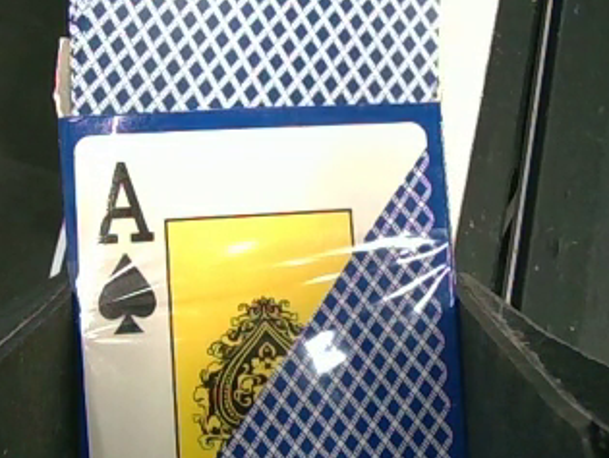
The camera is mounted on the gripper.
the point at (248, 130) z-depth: 13 centimeters.
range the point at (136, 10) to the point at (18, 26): 27 centimeters.
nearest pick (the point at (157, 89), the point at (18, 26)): The point at (157, 89).
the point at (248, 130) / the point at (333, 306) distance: 3 centimeters.
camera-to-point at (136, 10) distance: 13 centimeters.
